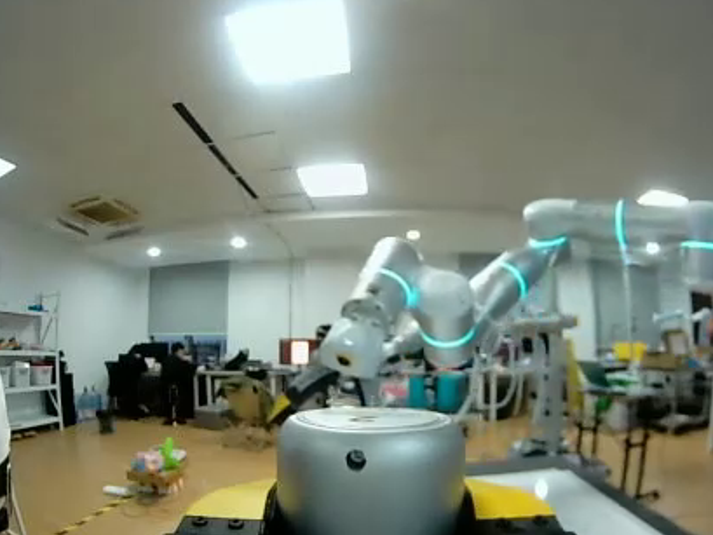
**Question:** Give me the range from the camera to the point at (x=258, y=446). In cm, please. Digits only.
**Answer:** 346

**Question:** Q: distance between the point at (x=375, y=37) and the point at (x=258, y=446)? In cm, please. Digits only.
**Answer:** 374

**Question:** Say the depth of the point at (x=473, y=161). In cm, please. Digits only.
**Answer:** 307

